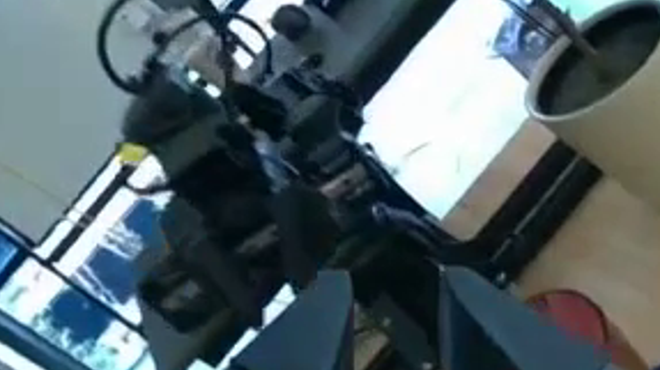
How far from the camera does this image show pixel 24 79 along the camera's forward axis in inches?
121.24

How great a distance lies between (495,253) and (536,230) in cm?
4.6

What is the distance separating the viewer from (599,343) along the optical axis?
374 millimetres

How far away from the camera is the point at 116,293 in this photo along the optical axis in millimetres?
3449

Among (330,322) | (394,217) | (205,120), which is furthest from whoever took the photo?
(394,217)

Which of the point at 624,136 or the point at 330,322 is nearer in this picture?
the point at 330,322

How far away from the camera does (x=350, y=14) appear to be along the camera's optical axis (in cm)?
124.4

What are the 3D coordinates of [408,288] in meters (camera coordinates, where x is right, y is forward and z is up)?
(0.073, 0.700, -0.097)

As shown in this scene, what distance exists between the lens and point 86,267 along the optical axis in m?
3.40

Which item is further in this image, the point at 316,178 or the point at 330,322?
the point at 316,178

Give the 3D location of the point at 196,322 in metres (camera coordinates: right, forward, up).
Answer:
(-0.097, 0.547, -0.101)

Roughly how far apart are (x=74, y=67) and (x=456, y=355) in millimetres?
3236

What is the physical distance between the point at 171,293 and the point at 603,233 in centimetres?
38.7

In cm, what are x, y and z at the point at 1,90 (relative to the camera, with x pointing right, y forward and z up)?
(-136.3, 307.5, 39.0)

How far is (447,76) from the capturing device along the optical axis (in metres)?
3.08

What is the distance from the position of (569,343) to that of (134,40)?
2970mm

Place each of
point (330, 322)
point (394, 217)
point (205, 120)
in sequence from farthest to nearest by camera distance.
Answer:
point (394, 217)
point (205, 120)
point (330, 322)

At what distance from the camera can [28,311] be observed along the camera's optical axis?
3507 millimetres

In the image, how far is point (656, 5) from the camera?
1.884ft

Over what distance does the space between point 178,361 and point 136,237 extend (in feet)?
8.02

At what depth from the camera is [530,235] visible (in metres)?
0.72

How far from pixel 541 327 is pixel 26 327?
3.80 meters

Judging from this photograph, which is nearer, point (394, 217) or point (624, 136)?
point (624, 136)
